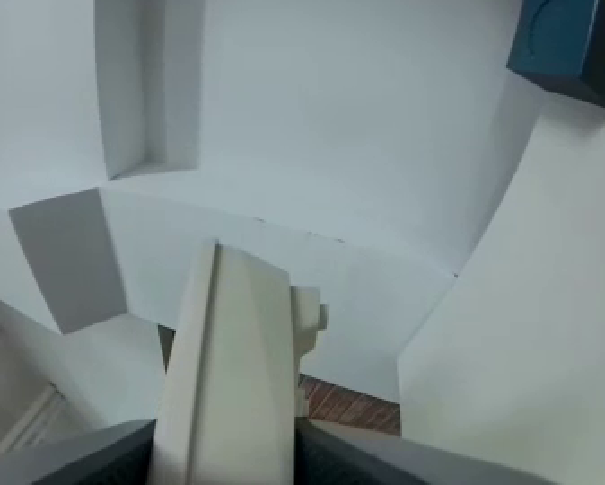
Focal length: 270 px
(1) Let me know the depth of the surface at <49, 423>.
Solution: 55.6 inches
(2) What is the distance between the camera and the surface at <424, 257>?
Solution: 19.0 inches
(3) Depth reading at the surface at <214, 232>?
Solution: 18.5 inches
(4) Depth of the surface at <214, 216> from the viewer?
Solution: 17.8 inches
(5) From the camera, how far is the surface at <160, 300>?
Solution: 23.0 inches
